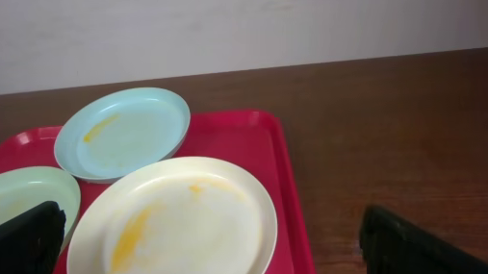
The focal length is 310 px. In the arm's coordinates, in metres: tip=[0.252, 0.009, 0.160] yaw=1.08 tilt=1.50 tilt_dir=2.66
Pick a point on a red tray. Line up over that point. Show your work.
Red tray: at (275, 138)
Spot straight below the gripper: below the picture
Gap right in the picture: about 0.060 m
Gap up in the picture: about 0.262 m
Picture right, in the arm's axes = (cos(yaw), sin(yaw)) = (cos(1.08), sin(1.08)) = (0.471, 0.882)
Picture up, in the arm's axes = (-sin(yaw), cos(yaw)) = (-0.882, 0.471)
Move = gap right * picture right + gap up * picture up = 0.060 * (0.471, 0.882) + 0.262 * (-0.882, 0.471) = (-0.203, 0.176) m
New position = tip + move = (0.252, 0.009) + (-0.203, 0.176) = (0.049, 0.185) m
Distance to move = sqrt((-0.203)^2 + 0.176^2) = 0.269 m
Lined up before the move (within 0.02 m)? 0.269 >= 0.02, so no
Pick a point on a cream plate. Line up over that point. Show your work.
Cream plate: at (175, 222)
Spot straight below the gripper: below the picture
Gap right in the picture: about -0.059 m
Gap up in the picture: about 0.146 m
Picture right, in the arm's axes = (cos(yaw), sin(yaw)) = (cos(1.08), sin(1.08)) = (0.471, 0.882)
Picture up, in the arm's axes = (-sin(yaw), cos(yaw)) = (-0.882, 0.471)
Move = gap right * picture right + gap up * picture up = -0.059 * (0.471, 0.882) + 0.146 * (-0.882, 0.471) = (-0.157, 0.017) m
New position = tip + move = (0.252, 0.009) + (-0.157, 0.017) = (0.095, 0.026) m
Distance to move = sqrt((-0.157)^2 + 0.017^2) = 0.158 m
Lined up before the move (within 0.02 m)? 0.158 >= 0.02, so no
